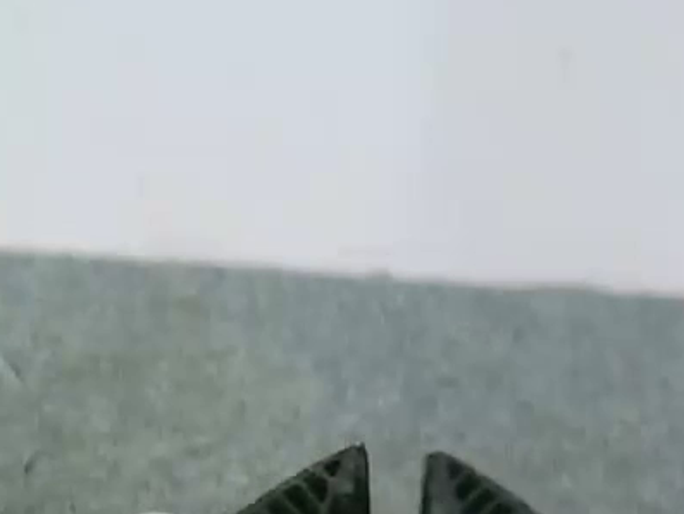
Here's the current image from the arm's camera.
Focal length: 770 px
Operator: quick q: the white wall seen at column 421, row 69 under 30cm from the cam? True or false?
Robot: false
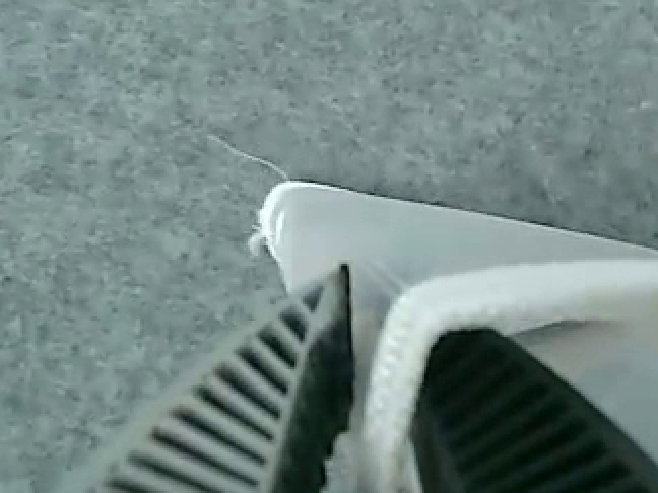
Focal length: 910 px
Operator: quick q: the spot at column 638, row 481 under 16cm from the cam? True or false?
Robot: true
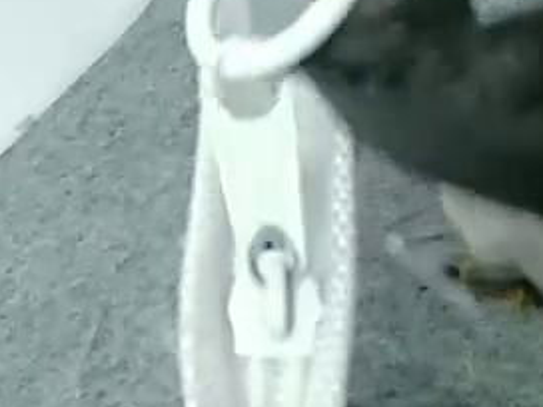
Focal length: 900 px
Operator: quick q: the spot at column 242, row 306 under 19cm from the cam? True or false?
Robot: true
